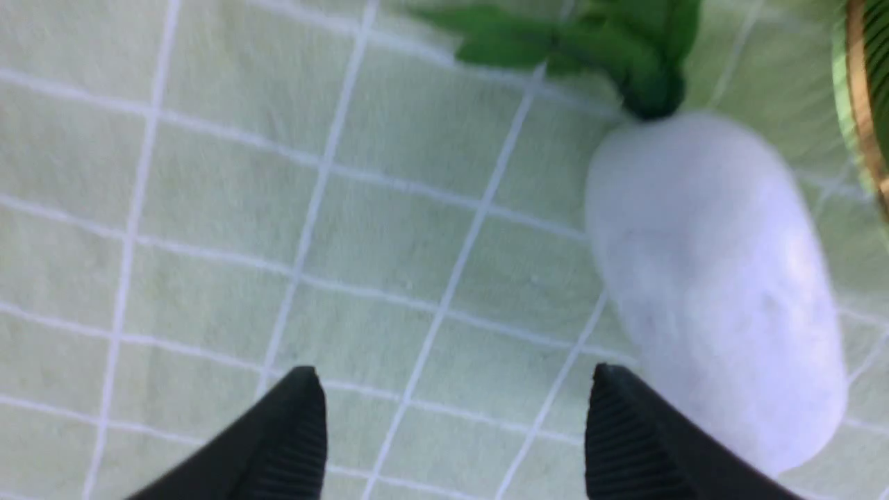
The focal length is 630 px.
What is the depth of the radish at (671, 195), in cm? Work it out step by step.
True size ≈ 4.8 cm
Opposite edges: (592, 246), (761, 138)
Size in the image = √((761 − 592)² + (246 − 138)²) = 201 px
Distance = focal length × true size / size in the image = 630 × 4.8 / 201 = 15.0 cm
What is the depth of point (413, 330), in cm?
20.5
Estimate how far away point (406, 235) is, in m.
0.19
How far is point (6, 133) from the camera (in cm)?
17.4
